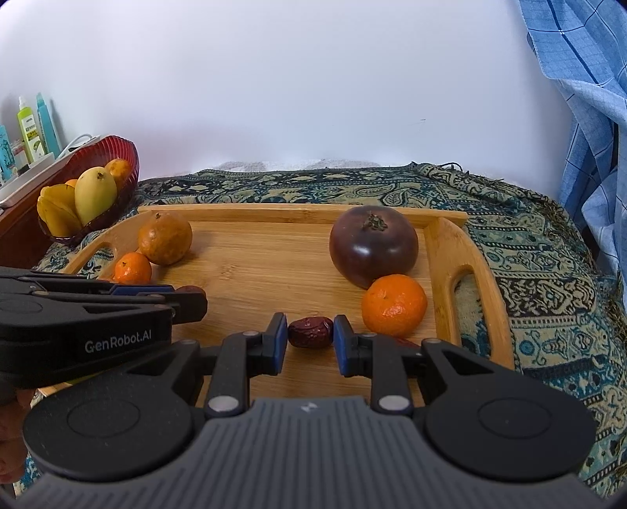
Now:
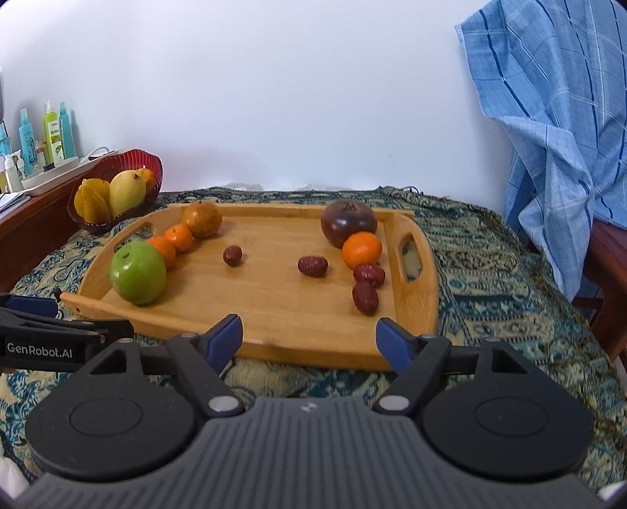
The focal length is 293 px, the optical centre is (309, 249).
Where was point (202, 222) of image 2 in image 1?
[160, 248]
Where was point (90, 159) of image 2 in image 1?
[69, 151]
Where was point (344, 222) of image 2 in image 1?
[365, 251]
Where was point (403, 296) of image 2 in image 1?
hidden
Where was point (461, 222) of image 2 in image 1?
[523, 221]
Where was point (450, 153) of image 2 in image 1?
[498, 119]
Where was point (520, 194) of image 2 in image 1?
[579, 176]
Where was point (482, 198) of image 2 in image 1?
[534, 174]
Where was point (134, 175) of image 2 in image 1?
[98, 174]
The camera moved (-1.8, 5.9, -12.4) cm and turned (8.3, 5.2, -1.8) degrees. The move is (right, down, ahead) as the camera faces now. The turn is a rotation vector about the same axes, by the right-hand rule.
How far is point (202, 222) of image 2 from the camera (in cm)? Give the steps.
In image 1: (160, 248)
Lens distortion: too large to triangulate
Depth by eye ~ 34.2 cm
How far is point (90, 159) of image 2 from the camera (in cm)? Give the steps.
In image 1: (69, 151)
Lens distortion: too large to triangulate
Depth by eye ~ 59.7 cm
